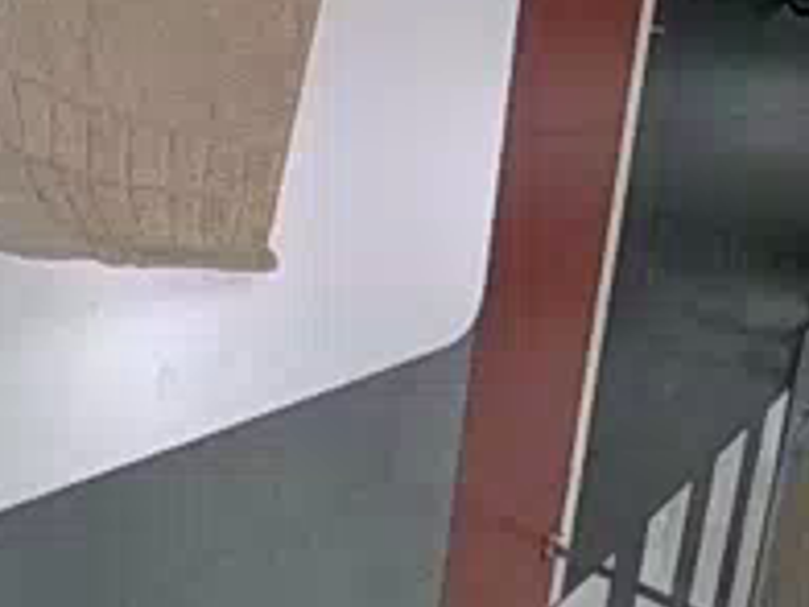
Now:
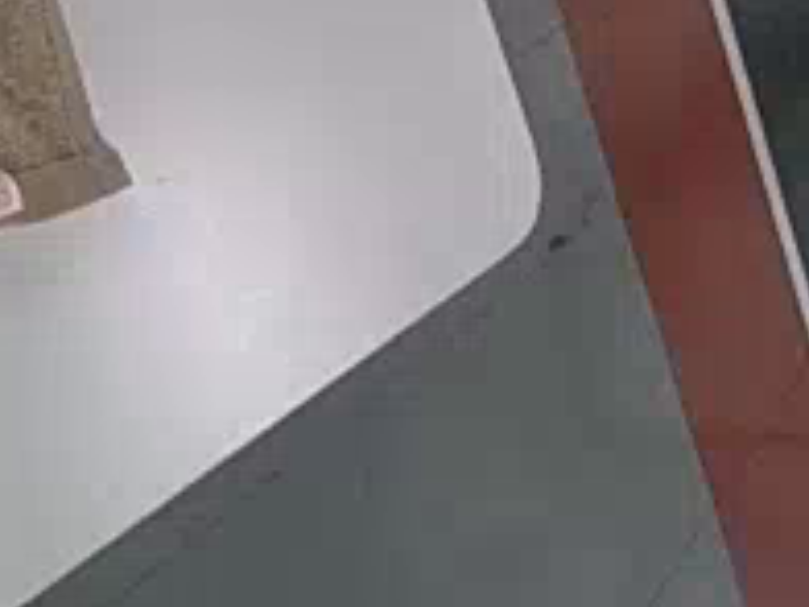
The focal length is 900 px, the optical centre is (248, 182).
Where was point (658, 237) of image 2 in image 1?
[495, 334]
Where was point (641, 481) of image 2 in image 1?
[400, 520]
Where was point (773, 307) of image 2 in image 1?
[556, 424]
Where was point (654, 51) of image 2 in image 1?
[558, 184]
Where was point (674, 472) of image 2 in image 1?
[426, 523]
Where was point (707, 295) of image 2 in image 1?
[512, 395]
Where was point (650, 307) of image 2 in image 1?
[465, 387]
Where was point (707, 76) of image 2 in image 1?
[589, 220]
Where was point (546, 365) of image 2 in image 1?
[370, 401]
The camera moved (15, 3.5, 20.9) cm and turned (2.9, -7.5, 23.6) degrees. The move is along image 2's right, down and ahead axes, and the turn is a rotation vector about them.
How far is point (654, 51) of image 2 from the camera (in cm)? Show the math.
In image 1: (558, 184)
Lens distortion: small
Without the rotation = (558, 184) rotated by (-2.9, 7.5, -23.6) degrees = (675, 74)
Disparity in y = 74 - 51 = 23 px
Pixels from centre = 74 - 182 = -108 px
Depth = (focal length * move down - pixels from centre * move ahead) / disparity = (900 * 3.5 - (-108) * 20.9) / 23 = (3150 - (-2257.2)) / 23 = 5407.2 / 23 = 235.1 cm
